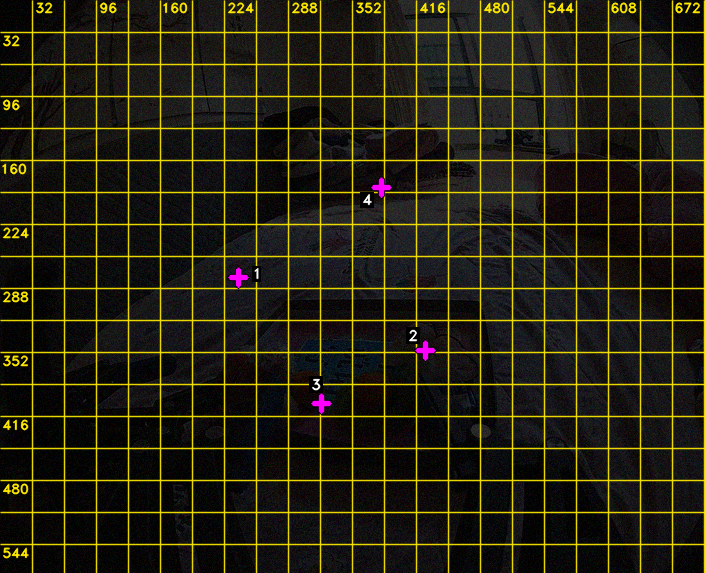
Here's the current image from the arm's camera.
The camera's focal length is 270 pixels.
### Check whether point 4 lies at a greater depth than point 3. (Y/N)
Y.

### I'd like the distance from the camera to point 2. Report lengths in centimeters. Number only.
22.9

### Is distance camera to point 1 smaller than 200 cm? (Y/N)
Y.

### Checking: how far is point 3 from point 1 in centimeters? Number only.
45.3

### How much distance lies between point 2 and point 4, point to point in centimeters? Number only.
115.2

